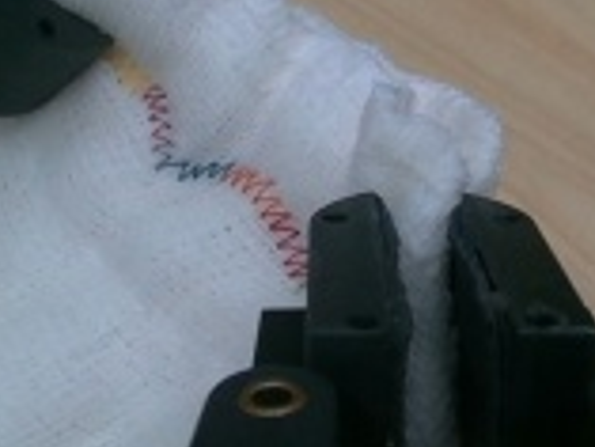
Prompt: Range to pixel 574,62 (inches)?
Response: 7.7

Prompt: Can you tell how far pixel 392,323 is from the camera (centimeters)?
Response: 7.4

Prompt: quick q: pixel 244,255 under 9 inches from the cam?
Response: yes

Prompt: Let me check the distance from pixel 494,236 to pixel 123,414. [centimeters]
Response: 4.7

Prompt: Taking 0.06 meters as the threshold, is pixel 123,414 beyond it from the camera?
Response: yes

